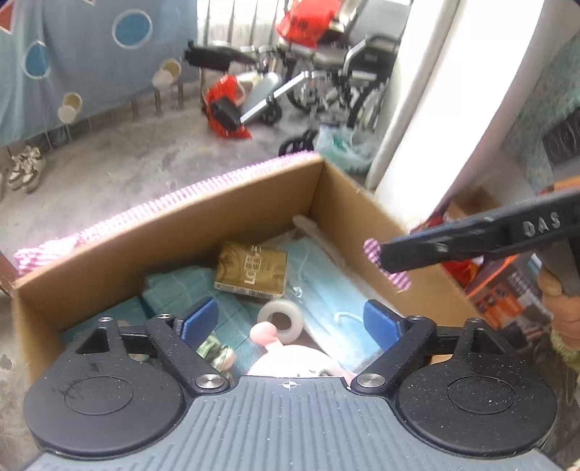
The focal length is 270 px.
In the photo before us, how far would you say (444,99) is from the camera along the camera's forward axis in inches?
28.20

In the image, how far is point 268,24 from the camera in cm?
125.3

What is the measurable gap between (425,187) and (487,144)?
30.9cm

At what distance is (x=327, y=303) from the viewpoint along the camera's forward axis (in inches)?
11.31

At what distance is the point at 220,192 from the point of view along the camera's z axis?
245 millimetres

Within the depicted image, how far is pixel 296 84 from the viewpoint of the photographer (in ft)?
2.830

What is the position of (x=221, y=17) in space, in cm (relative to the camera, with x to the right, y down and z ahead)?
(-37.8, -122.0, 108.7)

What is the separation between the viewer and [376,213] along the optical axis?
27.8 cm

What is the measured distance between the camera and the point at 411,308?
0.931ft

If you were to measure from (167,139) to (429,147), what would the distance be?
3.892 feet

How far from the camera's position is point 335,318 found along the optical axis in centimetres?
27.7

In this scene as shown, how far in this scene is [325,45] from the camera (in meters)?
1.040

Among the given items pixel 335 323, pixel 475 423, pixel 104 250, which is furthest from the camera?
pixel 335 323

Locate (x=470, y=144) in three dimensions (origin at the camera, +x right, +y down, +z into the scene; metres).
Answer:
(0.589, -0.311, 0.706)

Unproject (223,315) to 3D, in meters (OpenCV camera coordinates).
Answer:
(-0.066, 0.075, 0.255)

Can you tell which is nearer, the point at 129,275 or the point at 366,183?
the point at 129,275

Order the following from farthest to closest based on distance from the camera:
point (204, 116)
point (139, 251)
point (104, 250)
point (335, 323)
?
point (204, 116)
point (335, 323)
point (139, 251)
point (104, 250)

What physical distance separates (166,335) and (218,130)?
1.355m

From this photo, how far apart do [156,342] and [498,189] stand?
1428mm

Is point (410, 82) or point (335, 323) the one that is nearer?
point (335, 323)

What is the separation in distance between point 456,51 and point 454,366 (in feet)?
3.144

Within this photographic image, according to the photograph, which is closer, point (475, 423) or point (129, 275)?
point (475, 423)

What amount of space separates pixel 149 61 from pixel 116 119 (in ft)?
1.283
